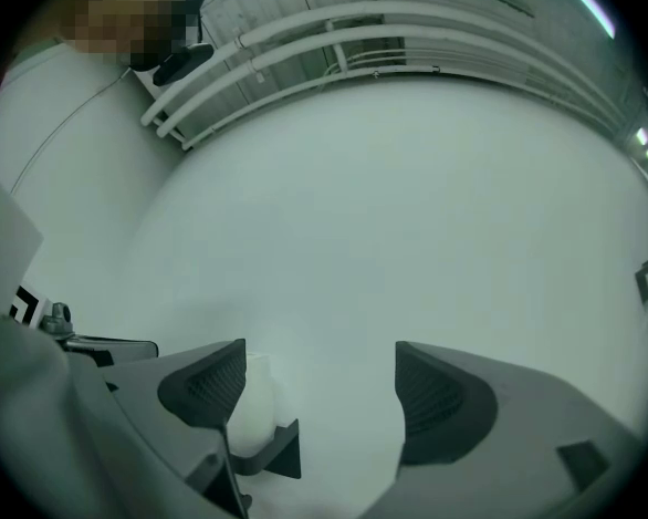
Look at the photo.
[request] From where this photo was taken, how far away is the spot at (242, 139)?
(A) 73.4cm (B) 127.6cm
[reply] (A)
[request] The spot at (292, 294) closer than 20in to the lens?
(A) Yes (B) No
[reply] (A)
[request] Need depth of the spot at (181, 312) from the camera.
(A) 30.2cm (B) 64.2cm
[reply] (A)
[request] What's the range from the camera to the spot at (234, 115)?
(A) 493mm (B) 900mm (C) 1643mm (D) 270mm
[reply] (B)
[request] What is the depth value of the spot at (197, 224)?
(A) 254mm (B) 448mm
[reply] (B)
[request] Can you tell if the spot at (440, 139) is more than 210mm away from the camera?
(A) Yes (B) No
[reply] (A)
